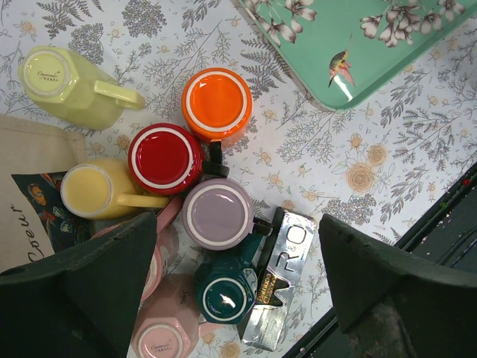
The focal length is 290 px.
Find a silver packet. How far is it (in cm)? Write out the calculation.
Location: (261, 328)
Opposite edges: (260, 275), (295, 287)
Apparent span = √((295 − 260)² + (287 − 275)²) = 37 px
Real span ≈ 4.8 cm
Distance = focal length × real span / apparent span = 290 × 4.8 / 37 = 37.6 cm
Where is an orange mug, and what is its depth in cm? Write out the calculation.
Location: (216, 95)
Opposite edges: (182, 98), (250, 113)
Apparent span = √((250 − 182)² + (113 − 98)²) = 70 px
Real span ≈ 8.0 cm
Distance = focal length × real span / apparent span = 290 × 8.0 / 70 = 33.1 cm
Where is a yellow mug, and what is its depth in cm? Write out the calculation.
Location: (98, 190)
Opposite edges: (105, 158), (119, 216)
Apparent span = √((119 − 105)² + (216 − 158)²) = 60 px
Real span ≈ 6.9 cm
Distance = focal length × real span / apparent span = 290 × 6.9 / 60 = 33.4 cm
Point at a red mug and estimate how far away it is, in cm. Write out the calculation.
Location: (166, 160)
Opposite edges: (164, 123), (185, 188)
Apparent span = √((185 − 164)² + (188 − 123)²) = 68 px
Real span ≈ 7.8 cm
Distance = focal length × real span / apparent span = 290 × 7.8 / 68 = 33.3 cm
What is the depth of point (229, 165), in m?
0.419
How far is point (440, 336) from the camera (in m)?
0.061
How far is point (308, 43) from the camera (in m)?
0.418
